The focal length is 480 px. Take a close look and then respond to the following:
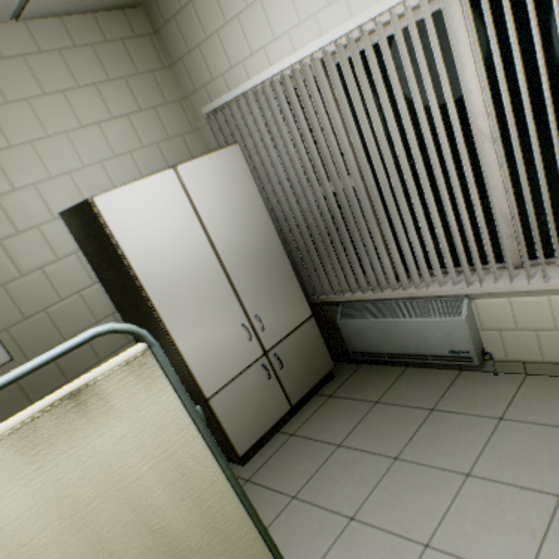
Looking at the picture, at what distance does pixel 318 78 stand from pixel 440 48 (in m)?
0.75

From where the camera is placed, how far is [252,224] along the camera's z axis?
3.73 m

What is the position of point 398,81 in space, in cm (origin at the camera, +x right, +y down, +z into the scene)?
(76, -123, 305)

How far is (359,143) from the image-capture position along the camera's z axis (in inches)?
125

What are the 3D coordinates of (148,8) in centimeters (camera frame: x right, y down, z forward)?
(-98, -207, 405)

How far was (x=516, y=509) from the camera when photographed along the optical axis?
2166mm

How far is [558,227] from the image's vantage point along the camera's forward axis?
8.95ft

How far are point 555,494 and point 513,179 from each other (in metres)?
1.79

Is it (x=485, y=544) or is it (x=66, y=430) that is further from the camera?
(x=485, y=544)

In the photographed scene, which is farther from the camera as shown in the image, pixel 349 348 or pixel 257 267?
pixel 349 348

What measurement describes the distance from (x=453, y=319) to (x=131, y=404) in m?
2.51

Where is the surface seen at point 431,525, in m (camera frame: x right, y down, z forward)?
(0.79, 1.29, 2.30)

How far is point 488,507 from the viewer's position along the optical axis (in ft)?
7.38

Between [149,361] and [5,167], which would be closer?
[149,361]

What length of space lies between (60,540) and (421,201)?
2886mm

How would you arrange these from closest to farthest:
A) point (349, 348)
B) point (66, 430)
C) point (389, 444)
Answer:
point (66, 430)
point (389, 444)
point (349, 348)

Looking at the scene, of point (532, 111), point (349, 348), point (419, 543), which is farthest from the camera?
point (349, 348)

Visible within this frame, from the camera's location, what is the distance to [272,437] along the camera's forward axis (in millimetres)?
3738

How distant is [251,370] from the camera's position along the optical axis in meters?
3.61

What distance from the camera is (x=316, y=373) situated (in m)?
4.04

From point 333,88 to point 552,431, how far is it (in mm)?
2599

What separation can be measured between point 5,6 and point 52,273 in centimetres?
161

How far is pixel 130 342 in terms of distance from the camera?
3.76 metres
